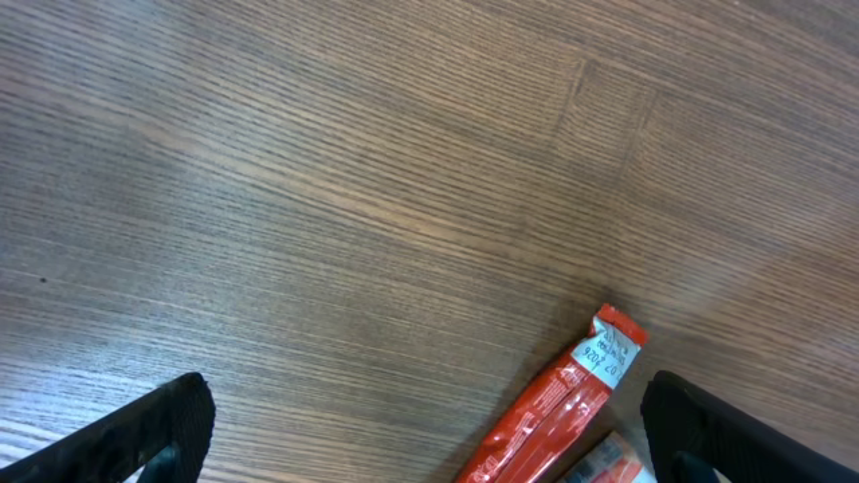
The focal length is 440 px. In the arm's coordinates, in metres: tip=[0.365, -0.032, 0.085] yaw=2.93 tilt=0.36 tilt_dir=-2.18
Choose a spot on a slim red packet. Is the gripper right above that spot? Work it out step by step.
Slim red packet: at (541, 424)
Going straight down, the gripper lands at: (396, 292)
Gap right in the image ≈ 0.065 m
Gap up in the image ≈ -0.061 m
Image right, in the arm's axes = (cos(yaw), sin(yaw)) = (cos(2.93), sin(2.93)) = (-0.978, 0.210)
Image up, in the arm's axes = (-sin(yaw), cos(yaw)) = (-0.210, -0.978)
Move = gap right · image right + gap up · image up = 0.065 · (-0.978, 0.210) + (-0.061) · (-0.210, -0.978) = (-0.051, 0.073) m
New position = tip + move = (0.365, -0.032) + (-0.051, 0.073) = (0.314, 0.041) m
Length of the move = √((-0.051)² + 0.073²) = 0.089 m
Lined up (within 0.02 m)? 0.089 ≥ 0.02, so no
